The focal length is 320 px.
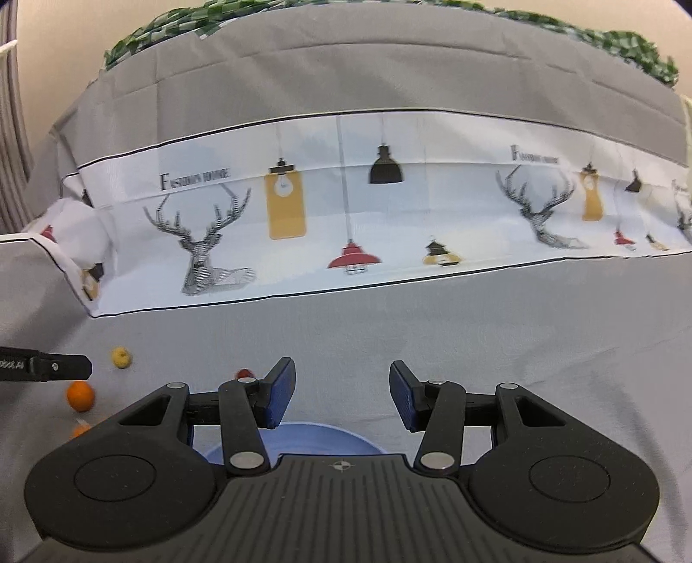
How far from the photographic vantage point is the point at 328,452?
256 mm

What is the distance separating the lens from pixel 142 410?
0.234 feet

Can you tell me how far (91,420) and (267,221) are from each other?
40.6 centimetres

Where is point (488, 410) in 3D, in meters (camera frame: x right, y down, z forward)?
(0.043, 0.035, 0.085)

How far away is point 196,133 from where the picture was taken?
0.466 m

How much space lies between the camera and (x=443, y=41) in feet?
1.363

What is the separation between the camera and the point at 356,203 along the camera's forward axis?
1.716 ft

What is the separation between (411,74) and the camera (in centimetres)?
44.2

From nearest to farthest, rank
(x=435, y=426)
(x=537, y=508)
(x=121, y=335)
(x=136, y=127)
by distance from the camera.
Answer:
(x=537, y=508)
(x=435, y=426)
(x=121, y=335)
(x=136, y=127)

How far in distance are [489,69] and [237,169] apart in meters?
0.482

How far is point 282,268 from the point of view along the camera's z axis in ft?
1.651

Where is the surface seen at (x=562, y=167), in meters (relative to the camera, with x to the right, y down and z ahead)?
(0.432, -0.243, 0.499)

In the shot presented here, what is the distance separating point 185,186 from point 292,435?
44.7 centimetres

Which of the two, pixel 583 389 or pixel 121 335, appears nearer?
pixel 583 389

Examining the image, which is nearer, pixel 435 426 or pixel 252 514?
pixel 252 514

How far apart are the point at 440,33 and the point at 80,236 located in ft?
2.333

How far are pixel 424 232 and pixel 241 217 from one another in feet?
1.021

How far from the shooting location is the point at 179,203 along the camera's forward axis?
500 millimetres

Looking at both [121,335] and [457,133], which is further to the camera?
[457,133]

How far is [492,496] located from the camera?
1.74 inches

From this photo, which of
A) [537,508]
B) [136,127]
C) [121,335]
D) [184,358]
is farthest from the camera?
[136,127]

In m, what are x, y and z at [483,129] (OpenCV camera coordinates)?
(0.245, -0.282, 0.477)

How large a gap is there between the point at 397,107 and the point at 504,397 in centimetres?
50.8
